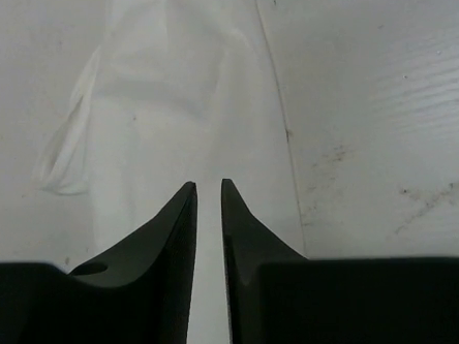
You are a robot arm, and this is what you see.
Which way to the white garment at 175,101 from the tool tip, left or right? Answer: left
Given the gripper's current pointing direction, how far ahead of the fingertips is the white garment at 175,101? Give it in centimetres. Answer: 10.9
